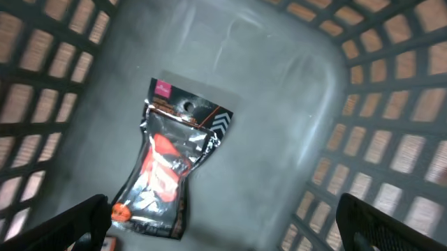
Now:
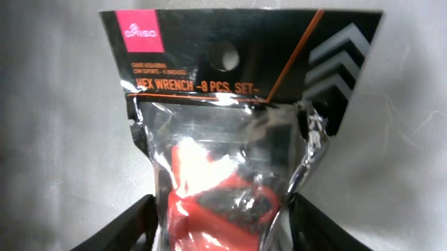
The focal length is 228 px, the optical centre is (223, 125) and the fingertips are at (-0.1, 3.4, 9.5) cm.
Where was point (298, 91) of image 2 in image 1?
[209, 126]
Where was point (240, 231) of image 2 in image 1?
[173, 172]
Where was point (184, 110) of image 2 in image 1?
[165, 120]
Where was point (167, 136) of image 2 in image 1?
[154, 128]
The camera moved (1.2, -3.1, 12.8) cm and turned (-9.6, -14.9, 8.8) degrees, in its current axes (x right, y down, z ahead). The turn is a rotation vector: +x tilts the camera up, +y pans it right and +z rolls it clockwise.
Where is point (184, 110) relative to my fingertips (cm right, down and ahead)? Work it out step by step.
Match in image 1: (165, 120)
Lens distortion: small
With the camera's turn undone = (165, 120) rotated by (9.6, 14.9, -8.8) degrees = (222, 86)
Parallax in x = 222 − 184 = 38 px
Pixels from centre = 222 − 223 = -1 px
Depth = (focal length × move right − pixels from centre × move ahead) / parallax = (228 × 1.2 − (-1) × 12.8) / 38 = (273.6 − (-12.8)) / 38 = 286.4 / 38 = 7.5 cm
Right of the camera = (x − centre x) × depth / focal length = (184 − 223) × 7.5 / 228 = -1.3 cm
Down from the camera = (y − centre y) × depth / focal length = (110 − 125) × 7.5 / 228 = -0.5 cm
Offset = (right, down, depth) − fingertips = (-1.3, -0.5, 7.5) − (-0.1, 3.4, 9.5) = (-1.2, -3.9, -2.0) cm
If I closed now, would that point be between the fingertips? no
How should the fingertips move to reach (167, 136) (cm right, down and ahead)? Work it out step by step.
Match in image 1: (154, 128)
Lens distortion: small
With the camera's turn undone = (154, 128) rotated by (9.6, 14.9, -8.8) degrees = (213, 96)
Parallax in x = 213 − 167 = 46 px
Pixels from centre = 213 − 223 = -10 px
Depth = (focal length × move right − pixels from centre × move ahead) / parallax = (228 × 1.2 − (-10) × 12.8) / 46 = (273.6 − (-128)) / 46 = 401.6 / 46 = 8.7 cm
Right of the camera = (x − centre x) × depth / focal length = (167 − 223) × 8.7 / 228 = -2.1 cm
Down from the camera = (y − centre y) × depth / focal length = (136 − 125) × 8.7 / 228 = 0.4 cm
Offset = (right, down, depth) − fingertips = (-2.1, 0.4, 8.7) − (-0.1, 3.4, 9.5) = (-2.0, -3.0, -0.8) cm
If I closed now, would that point be between the fingertips? no
